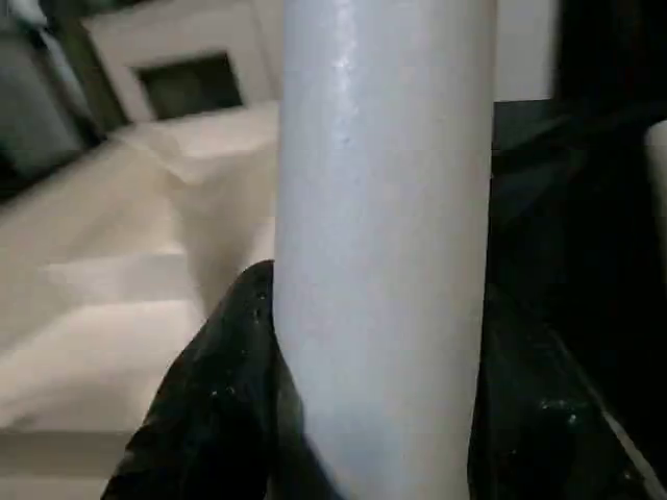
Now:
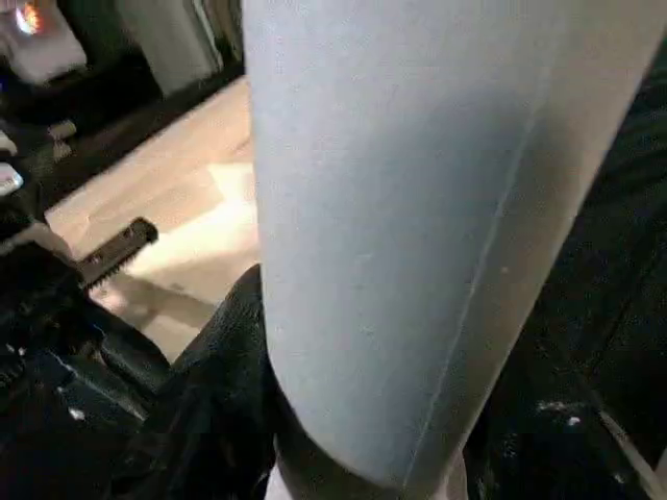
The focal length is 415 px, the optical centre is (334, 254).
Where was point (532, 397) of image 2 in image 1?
on the gripper
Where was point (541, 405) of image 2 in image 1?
on the gripper
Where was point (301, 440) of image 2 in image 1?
on the gripper
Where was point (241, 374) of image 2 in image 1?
on the gripper
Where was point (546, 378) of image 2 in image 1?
on the gripper
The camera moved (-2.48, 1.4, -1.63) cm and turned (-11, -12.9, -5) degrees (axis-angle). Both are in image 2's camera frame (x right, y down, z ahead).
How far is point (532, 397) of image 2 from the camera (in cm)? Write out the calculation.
Match in image 1: it moves with the camera, so can't triangulate
Depth ≈ 6.3 cm
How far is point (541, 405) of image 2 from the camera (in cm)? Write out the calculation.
Match in image 1: it moves with the camera, so can't triangulate
Depth ≈ 6.2 cm
